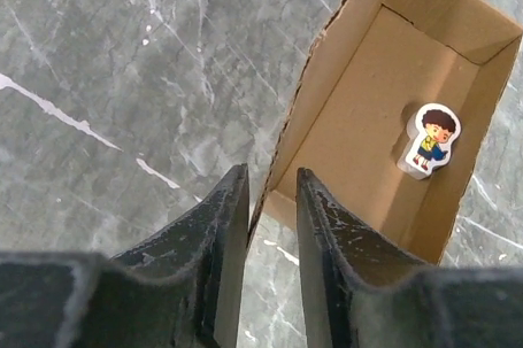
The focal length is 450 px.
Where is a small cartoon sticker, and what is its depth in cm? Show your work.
Position in the image: (435, 128)
Edges: (415, 177), (443, 104)
Apparent span = √((443 - 415)² + (177 - 104)²) = 78 px
True span ≈ 5.2 cm
Distance from the camera = focal length · true span / apparent span = 450 · 5.2 / 78 = 30.0 cm
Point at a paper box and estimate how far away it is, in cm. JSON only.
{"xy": [409, 41], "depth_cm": 33.1}
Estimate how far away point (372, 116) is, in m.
0.305
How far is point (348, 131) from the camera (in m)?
0.298
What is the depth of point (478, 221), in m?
0.292
